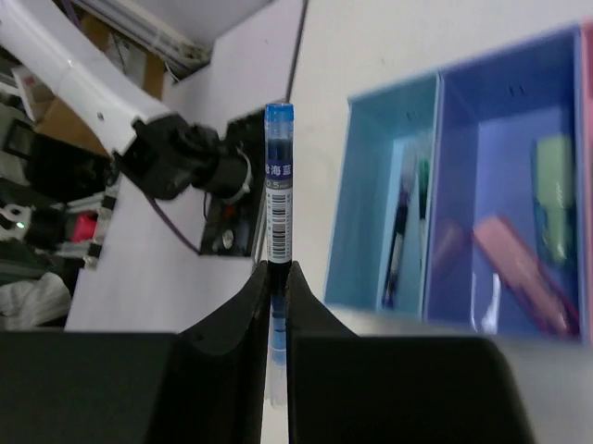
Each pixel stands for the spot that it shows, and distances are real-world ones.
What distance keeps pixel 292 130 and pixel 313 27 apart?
1.417ft

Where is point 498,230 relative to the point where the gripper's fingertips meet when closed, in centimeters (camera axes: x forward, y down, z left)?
(9.3, -1.4, -14.2)

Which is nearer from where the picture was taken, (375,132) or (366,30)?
(375,132)

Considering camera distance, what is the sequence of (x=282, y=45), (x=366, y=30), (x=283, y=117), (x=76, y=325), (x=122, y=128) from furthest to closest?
1. (x=76, y=325)
2. (x=282, y=45)
3. (x=366, y=30)
4. (x=122, y=128)
5. (x=283, y=117)

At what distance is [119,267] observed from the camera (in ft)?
2.283

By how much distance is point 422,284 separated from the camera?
21.2 cm

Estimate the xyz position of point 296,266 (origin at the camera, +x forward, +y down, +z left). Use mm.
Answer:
(139, 15, 0)

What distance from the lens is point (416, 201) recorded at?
0.998 ft

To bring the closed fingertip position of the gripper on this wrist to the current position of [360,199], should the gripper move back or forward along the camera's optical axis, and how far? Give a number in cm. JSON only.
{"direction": "forward", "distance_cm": 14.6}

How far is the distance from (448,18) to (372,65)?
3.27 inches

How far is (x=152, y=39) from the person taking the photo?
639mm

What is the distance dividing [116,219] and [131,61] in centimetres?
33.1

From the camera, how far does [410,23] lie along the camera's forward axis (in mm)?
367

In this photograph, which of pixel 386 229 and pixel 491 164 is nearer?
pixel 491 164

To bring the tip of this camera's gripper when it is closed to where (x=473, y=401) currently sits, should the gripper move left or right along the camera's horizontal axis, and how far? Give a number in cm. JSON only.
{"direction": "right", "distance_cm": 2.1}

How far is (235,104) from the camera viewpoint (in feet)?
1.825

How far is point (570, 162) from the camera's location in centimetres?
22.7

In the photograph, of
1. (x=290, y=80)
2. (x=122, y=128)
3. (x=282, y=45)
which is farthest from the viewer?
(x=282, y=45)

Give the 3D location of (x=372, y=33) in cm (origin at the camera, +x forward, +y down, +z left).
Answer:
(39.9, -21.5, -8.4)

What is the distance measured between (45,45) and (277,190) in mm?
355

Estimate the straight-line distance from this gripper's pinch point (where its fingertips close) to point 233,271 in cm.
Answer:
31.1

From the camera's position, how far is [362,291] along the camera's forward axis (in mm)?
291

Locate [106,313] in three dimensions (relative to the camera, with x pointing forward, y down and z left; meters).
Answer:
(0.687, 0.163, 0.364)

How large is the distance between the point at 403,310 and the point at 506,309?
0.240 ft

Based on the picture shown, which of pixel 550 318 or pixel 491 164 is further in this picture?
pixel 491 164

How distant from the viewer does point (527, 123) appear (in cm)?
26.2

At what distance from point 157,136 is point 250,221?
0.146m
